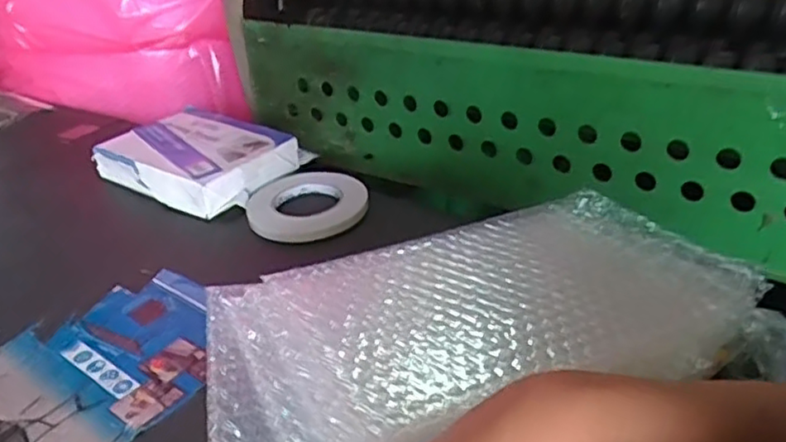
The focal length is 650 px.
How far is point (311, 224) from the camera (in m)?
0.72
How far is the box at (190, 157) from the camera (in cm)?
81.1
